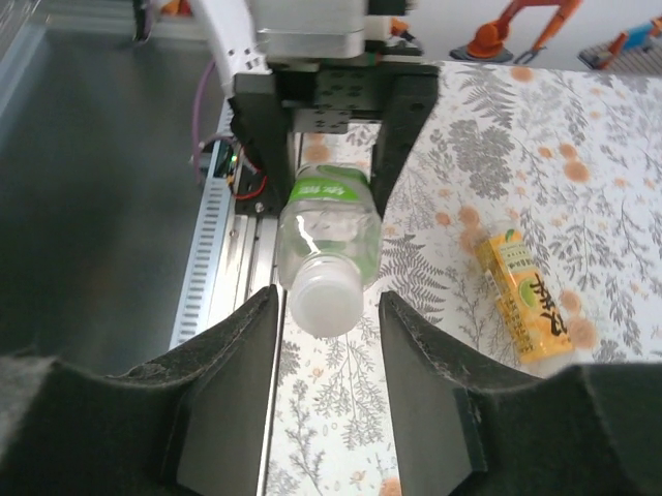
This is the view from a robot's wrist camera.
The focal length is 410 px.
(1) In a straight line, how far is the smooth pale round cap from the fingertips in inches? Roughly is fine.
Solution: 1 in
